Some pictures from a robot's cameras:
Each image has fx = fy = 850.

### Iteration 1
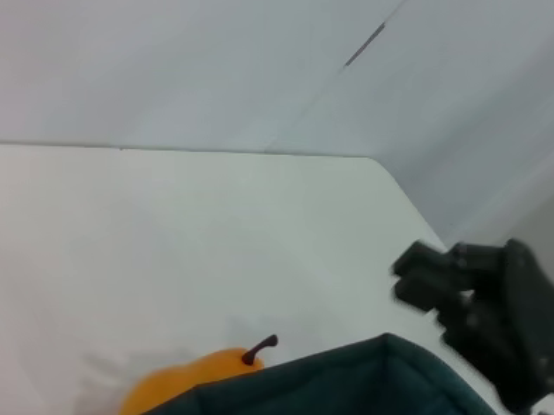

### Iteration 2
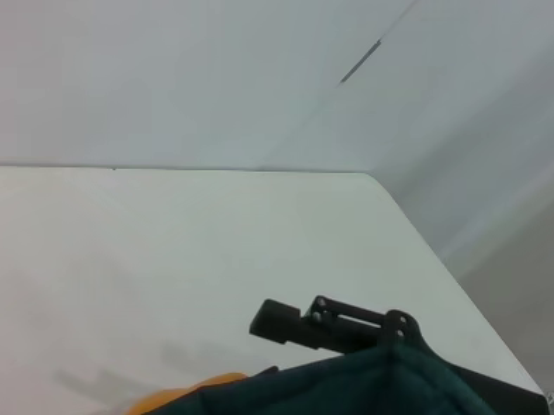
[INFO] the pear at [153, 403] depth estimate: 447 mm
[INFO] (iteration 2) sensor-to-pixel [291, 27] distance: 561 mm
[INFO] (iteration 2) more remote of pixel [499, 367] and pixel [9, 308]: pixel [499, 367]
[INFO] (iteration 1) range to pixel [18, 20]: 432 mm
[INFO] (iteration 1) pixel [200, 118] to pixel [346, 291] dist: 178 mm
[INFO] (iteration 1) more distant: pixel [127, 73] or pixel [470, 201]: pixel [470, 201]
